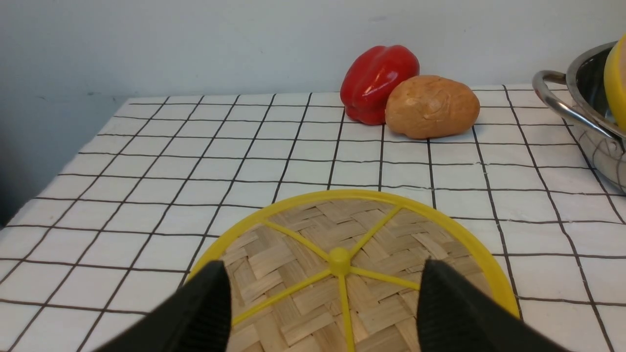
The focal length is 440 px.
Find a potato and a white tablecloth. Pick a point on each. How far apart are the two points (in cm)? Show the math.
Potato: pixel (430, 104), depth: about 42.5 cm
White tablecloth: pixel (161, 161), depth: about 46.7 cm
Difference in the image plane: about 27.8 cm
Depth difference = 46.7 - 42.5 = 4.2 cm
Distance = sqrt(difference in the image plane^2 + depth difference^2) = sqrt(27.8^2 + 4.2^2) = 28.1 cm
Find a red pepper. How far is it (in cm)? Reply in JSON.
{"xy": [376, 80], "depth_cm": 45.7}
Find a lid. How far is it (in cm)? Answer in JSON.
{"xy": [371, 230], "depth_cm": 31.9}
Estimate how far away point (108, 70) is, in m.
0.57
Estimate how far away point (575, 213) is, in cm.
36.1
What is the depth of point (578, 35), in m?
0.51
